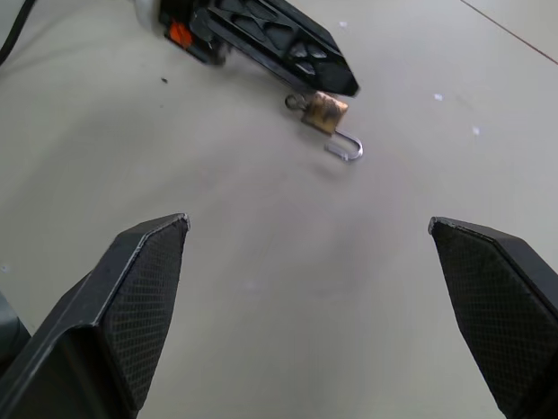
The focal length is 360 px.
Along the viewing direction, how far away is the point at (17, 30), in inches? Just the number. 9.2
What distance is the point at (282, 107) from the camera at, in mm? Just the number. 215
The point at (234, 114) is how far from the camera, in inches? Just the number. 8.4
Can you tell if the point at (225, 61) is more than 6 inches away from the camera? Yes.
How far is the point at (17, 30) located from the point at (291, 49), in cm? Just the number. 19.1
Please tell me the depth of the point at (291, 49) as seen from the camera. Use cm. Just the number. 19.4
